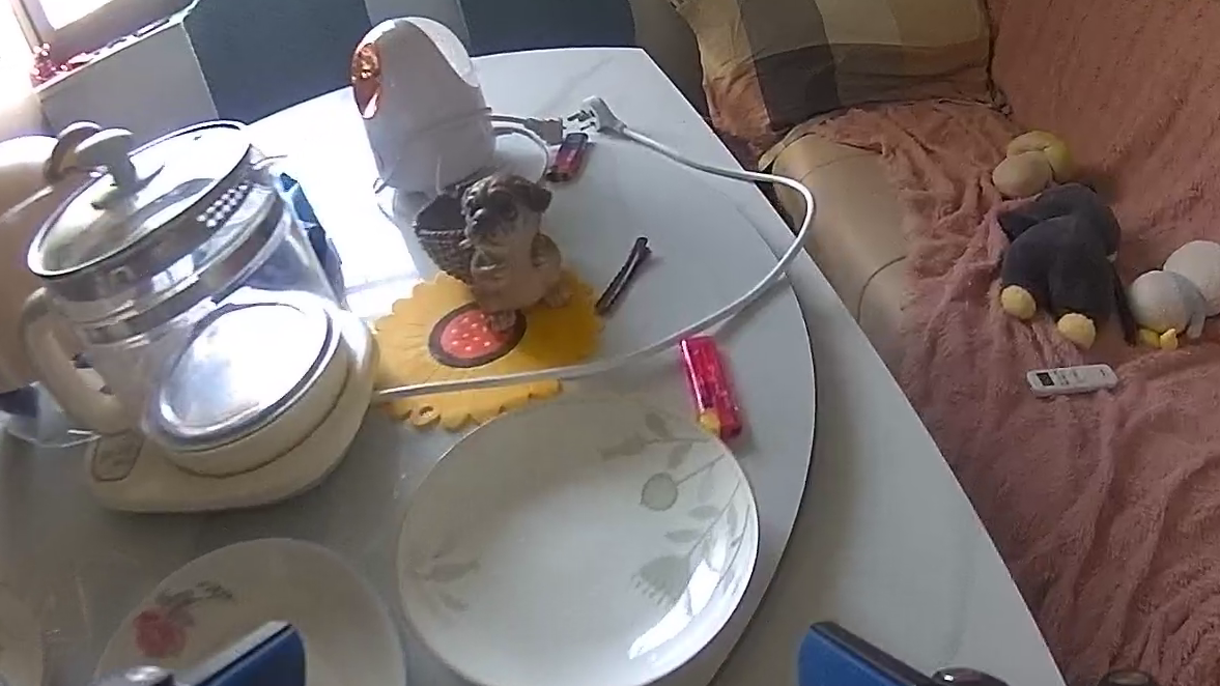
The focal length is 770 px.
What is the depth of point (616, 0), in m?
1.426
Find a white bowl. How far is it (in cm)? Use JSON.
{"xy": [578, 546], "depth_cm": 40.9}
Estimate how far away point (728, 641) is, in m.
0.363
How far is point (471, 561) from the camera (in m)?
0.415
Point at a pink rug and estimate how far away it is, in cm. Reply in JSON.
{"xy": [1176, 522], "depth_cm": 68.7}
